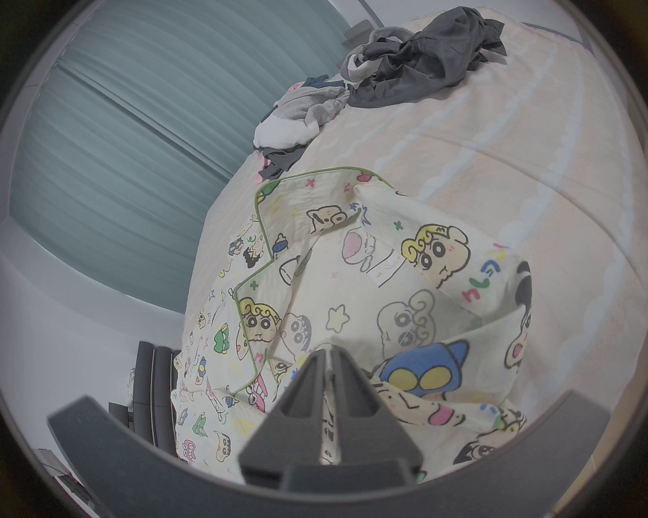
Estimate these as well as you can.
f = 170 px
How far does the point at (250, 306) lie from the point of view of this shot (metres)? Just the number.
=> 0.148
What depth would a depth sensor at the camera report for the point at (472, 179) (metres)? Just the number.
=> 0.106
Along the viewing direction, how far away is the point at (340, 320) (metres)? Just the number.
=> 0.133
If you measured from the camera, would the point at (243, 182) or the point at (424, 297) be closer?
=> point at (424, 297)
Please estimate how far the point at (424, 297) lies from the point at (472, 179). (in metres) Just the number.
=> 0.105
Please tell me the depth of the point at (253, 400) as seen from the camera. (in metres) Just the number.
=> 0.142
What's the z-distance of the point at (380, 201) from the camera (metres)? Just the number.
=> 0.127
